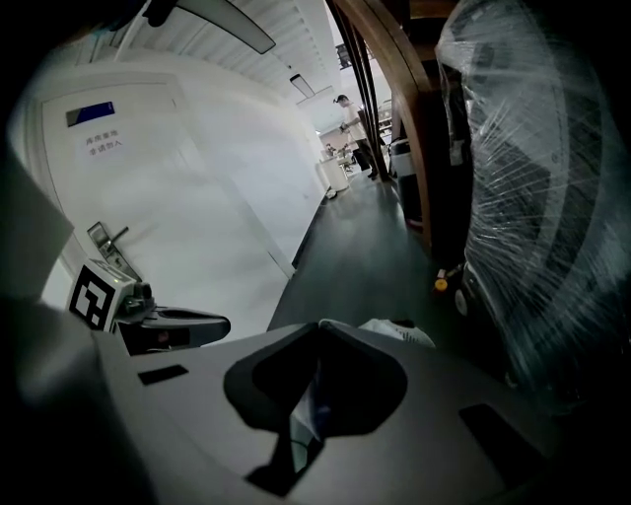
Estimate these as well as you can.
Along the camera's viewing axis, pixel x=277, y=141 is 176.3 cm out.
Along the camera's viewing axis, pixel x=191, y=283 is 63.4 cm out.
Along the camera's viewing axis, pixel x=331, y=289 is 106.7 cm out.
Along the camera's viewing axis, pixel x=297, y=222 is 177.6 cm out.
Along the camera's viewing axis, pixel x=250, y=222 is 111.1 cm out.
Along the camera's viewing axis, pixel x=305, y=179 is 234.1 cm out.
